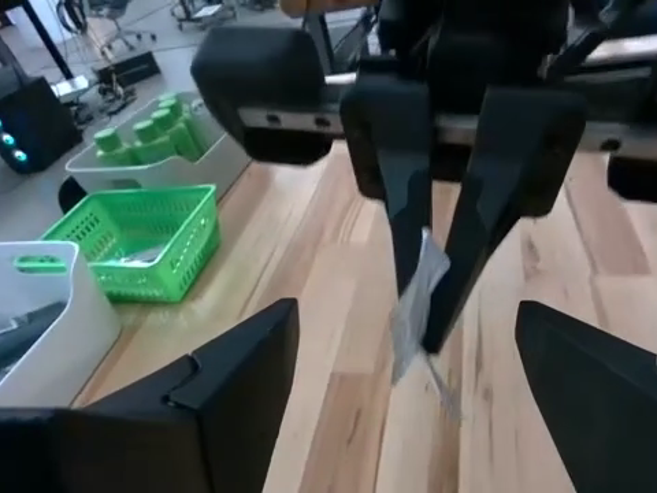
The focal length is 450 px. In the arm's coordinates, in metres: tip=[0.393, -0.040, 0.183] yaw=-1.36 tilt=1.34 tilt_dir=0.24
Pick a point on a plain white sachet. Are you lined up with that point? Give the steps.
Plain white sachet: pixel (414, 303)
Where the gripper would land, going straight down: (412, 344)
Offset right in the picture ≈ 0.002 m
Offset up in the picture ≈ 0.008 m
Picture right, in the arm's axes = (cos(yaw), sin(yaw)) = (cos(-1.36), sin(-1.36)) = (0.209, -0.978)
Picture up, in the arm's axes = (-sin(yaw), cos(yaw)) = (0.978, 0.209)
Move = offset right * picture right + offset up * picture up = 0.002 * (0.209, -0.978) + 0.008 * (0.978, 0.209) = (0.008, 0.000) m
Goal = tip + move = (0.393, -0.040) + (0.008, 0.000) = (0.401, -0.040) m
Length of the move = sqrt(0.008^2 + 0.000^2) = 0.008 m
Lined up (within 0.02 m)? 0.008 < 0.02, so yes
